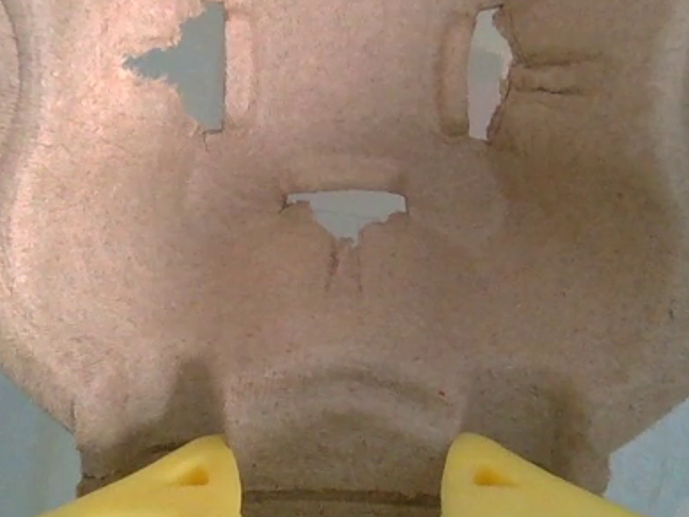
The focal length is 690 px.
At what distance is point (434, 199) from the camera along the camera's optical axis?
104 mm

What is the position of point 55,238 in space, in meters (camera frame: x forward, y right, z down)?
(0.090, -0.038, -0.003)

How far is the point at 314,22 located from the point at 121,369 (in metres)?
0.06

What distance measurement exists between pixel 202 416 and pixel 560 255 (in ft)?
0.18

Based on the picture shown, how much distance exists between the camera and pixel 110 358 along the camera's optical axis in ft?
0.31

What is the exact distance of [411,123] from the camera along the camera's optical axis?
10.0cm

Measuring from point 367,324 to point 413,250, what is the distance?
0.049ft

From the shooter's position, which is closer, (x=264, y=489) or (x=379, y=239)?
(x=264, y=489)

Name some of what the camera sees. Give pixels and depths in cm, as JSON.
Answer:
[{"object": "pulp carrier", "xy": [349, 69], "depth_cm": 9.7}]

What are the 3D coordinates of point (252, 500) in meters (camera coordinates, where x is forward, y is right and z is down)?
(0.074, -0.010, 0.026)

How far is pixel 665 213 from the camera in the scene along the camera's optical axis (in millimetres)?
86

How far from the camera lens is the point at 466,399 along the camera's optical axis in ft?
0.31

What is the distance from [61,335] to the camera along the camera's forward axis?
0.09 meters

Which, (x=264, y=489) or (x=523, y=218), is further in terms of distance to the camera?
(x=523, y=218)

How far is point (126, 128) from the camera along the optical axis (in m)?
0.09

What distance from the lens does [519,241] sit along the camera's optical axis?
0.333 ft

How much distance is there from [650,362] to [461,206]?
0.03 meters
